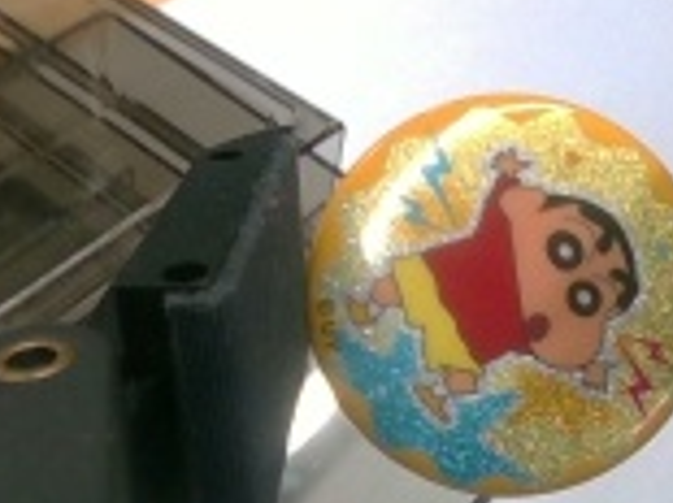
Using depth, how far is pixel (549, 62) from pixel (89, 149)? Tell me briefly. Answer: The distance separating pixel (549, 62) and pixel (89, 149) is roughly 212 millimeters.
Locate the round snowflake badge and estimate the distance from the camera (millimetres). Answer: The camera can't see the round snowflake badge from here.
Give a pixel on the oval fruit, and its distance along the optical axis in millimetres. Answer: No oval fruit in view, so I can't say.
Is a round glittery cartoon badge visible? True or false? Answer: true
What's the distance from my viewpoint to pixel (45, 427)? Tell me briefly. Answer: The depth of pixel (45, 427) is 70 millimeters.
